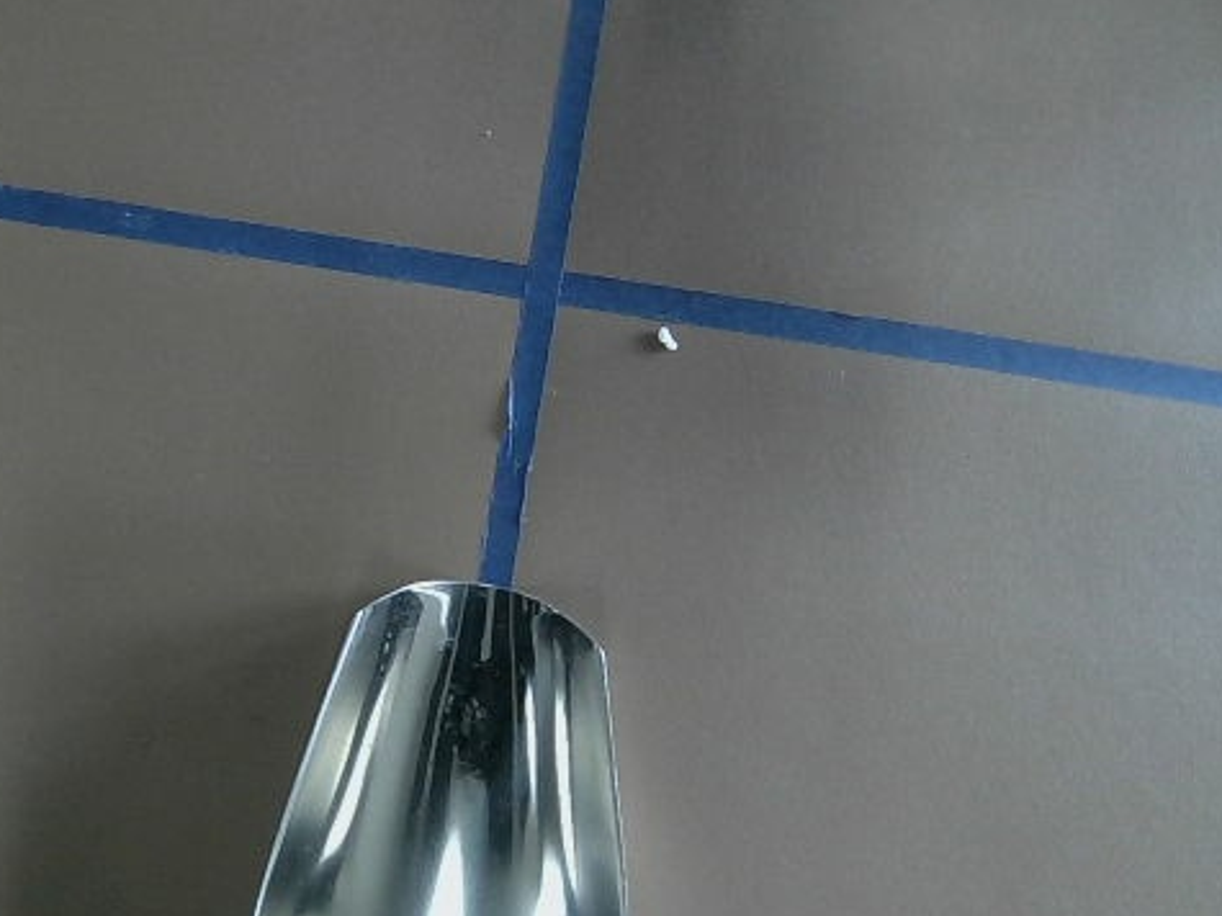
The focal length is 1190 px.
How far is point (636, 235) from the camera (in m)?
0.346
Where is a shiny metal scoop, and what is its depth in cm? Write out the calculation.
Pixel: (441, 914)
Opposite edges: (266, 876), (623, 876)
Apparent span = 623 − 266 = 357 px
Actual span ≈ 9.6 cm
Depth = focal length × actual span / apparent span = 1190 × 9.6 / 357 = 32.0 cm
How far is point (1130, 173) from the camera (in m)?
0.345
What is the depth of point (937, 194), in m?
0.345
